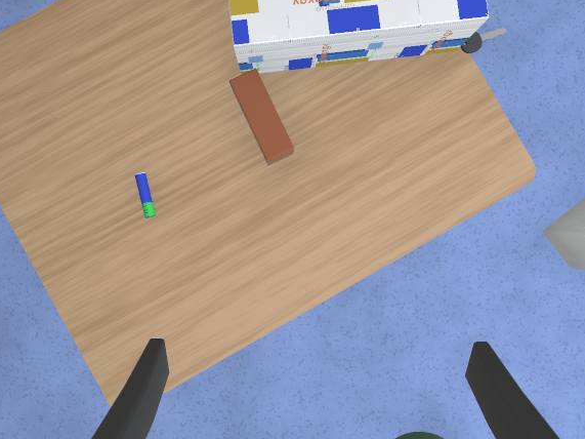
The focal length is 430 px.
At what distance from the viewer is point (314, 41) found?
1.203 feet

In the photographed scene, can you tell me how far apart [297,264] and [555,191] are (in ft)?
0.885

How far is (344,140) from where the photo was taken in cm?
43.0

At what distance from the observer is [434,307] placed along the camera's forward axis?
43.0 centimetres

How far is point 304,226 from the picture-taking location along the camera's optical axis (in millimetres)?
428

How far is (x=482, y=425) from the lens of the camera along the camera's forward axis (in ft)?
1.412

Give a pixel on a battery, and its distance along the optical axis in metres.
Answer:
[144,195], 0.415 metres

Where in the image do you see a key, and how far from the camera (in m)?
(478, 40), 0.430 m

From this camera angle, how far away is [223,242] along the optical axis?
16.78 inches

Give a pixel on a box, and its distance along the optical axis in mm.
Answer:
(349, 11), 358 mm

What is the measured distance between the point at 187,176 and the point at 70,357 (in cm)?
21.1

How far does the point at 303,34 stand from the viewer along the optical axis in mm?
357

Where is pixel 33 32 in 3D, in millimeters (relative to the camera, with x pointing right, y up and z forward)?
(-260, 188, 424)

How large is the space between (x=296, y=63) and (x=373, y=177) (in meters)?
0.135

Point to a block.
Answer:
(261, 116)

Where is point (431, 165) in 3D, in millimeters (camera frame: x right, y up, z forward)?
(140, 54, 431)

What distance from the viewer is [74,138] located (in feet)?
1.392

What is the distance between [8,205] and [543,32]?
22.24 inches
